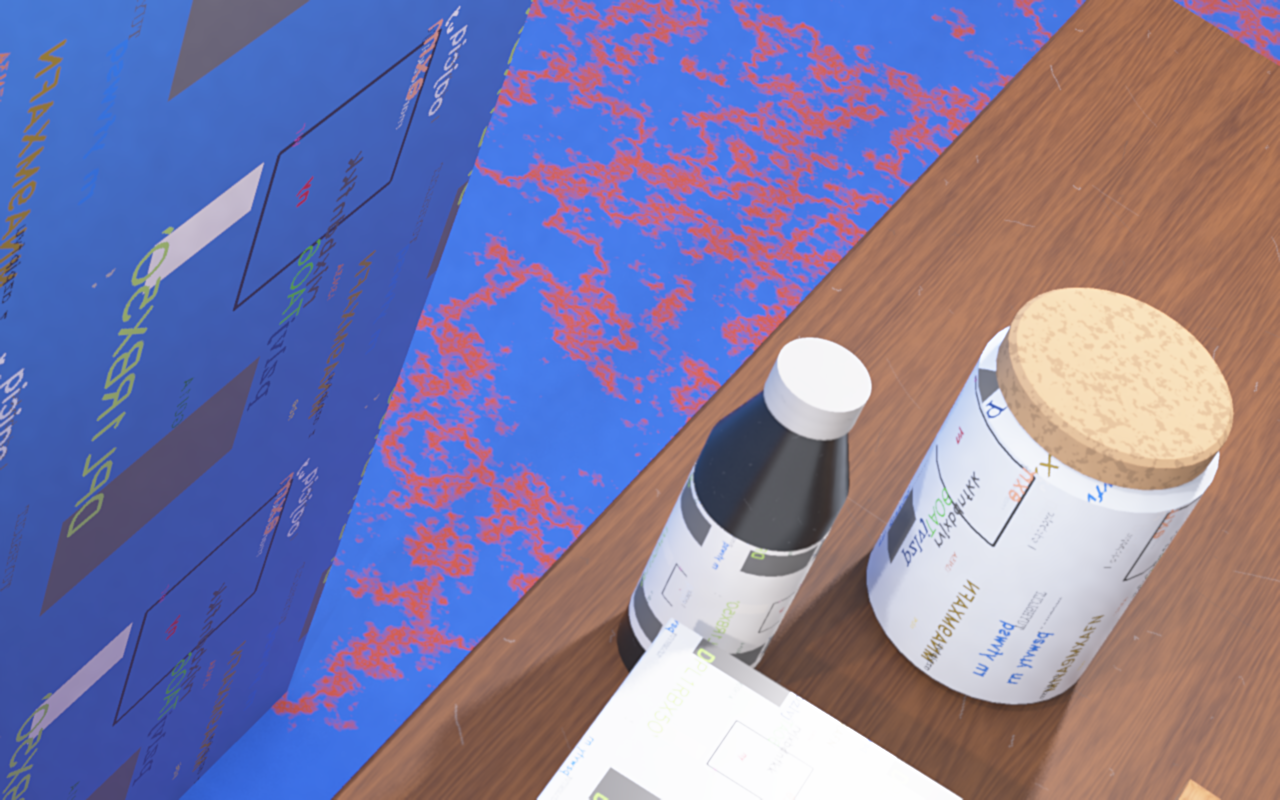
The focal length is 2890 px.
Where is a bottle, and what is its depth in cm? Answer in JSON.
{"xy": [754, 508], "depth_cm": 88.9}
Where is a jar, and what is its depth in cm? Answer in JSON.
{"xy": [1049, 494], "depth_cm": 92.3}
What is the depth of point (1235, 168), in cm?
125.5
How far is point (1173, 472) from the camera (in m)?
0.917
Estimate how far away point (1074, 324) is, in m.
0.945
